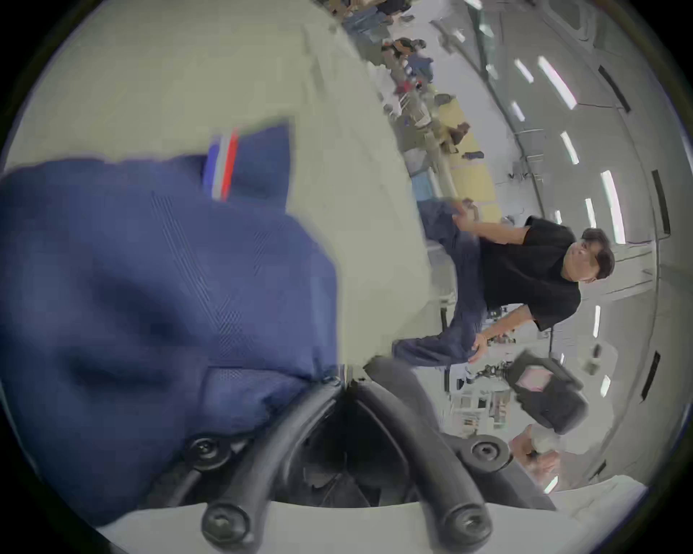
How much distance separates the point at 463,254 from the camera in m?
0.846

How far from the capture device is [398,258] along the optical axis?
1.059 ft

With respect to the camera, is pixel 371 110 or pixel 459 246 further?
pixel 459 246

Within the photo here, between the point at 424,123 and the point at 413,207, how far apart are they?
4.028m

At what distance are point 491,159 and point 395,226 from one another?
578.9cm

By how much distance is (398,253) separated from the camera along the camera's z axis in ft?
1.066

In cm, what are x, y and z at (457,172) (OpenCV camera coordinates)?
(244.7, -231.9, 372.0)

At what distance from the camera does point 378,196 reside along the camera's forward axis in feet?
0.960

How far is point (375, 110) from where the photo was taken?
1.257 ft

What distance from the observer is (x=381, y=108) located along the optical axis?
1.430ft

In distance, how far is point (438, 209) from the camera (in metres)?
0.823

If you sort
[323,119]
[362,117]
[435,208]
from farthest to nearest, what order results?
[435,208], [362,117], [323,119]

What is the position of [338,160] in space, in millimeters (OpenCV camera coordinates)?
(-10, -138, 215)

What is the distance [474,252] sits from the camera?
82.7 centimetres

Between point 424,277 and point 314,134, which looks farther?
point 424,277

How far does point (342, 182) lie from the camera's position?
217mm

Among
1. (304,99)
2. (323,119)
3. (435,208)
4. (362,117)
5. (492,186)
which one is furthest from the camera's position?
(492,186)

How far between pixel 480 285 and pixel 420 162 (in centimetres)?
230.9

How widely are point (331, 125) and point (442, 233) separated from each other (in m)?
0.780

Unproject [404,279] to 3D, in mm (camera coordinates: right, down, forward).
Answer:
(96, 3, 333)

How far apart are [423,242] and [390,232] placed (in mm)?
183

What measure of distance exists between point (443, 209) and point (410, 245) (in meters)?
0.587

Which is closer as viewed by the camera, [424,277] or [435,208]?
[424,277]
